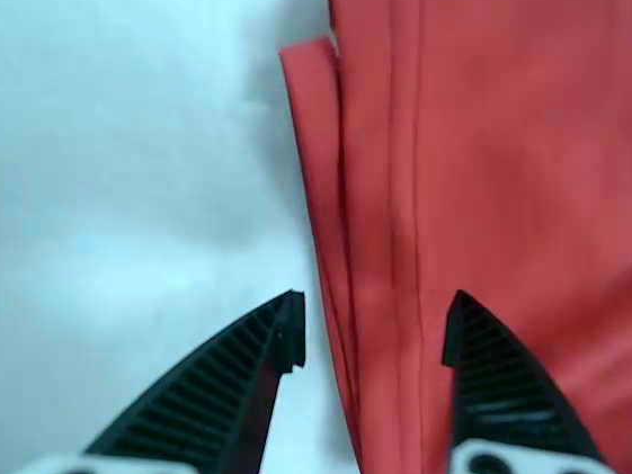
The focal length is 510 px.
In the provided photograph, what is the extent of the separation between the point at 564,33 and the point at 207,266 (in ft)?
0.353

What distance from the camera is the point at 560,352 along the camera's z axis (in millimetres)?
145

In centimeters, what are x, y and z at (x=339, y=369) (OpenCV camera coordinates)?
(0.7, 3.8, 14.7)

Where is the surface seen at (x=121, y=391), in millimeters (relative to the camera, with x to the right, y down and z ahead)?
(-60, 48, 159)

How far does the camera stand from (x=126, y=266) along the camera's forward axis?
143mm

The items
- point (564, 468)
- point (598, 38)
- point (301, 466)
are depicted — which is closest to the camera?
point (564, 468)

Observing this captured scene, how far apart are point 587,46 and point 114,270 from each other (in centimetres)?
13.5

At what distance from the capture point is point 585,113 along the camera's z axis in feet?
0.409

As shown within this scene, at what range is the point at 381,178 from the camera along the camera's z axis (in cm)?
12.3

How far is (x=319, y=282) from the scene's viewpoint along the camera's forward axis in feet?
0.474

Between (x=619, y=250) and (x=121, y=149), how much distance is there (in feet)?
0.440

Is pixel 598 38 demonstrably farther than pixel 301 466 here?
No

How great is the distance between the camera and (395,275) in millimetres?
131

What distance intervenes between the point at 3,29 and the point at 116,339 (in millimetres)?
86

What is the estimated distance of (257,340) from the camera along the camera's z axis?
0.112m

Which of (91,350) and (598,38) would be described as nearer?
(598,38)

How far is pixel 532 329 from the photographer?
5.61 inches

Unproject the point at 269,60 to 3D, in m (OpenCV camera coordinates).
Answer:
(-0.011, -0.042, 0.122)

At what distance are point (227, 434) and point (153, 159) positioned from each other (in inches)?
2.94

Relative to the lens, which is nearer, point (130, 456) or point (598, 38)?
point (130, 456)

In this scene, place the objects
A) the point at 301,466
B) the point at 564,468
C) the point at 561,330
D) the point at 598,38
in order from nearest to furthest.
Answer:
the point at 564,468, the point at 598,38, the point at 561,330, the point at 301,466

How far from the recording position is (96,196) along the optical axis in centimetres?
13.6

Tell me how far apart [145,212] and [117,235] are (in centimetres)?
1.1
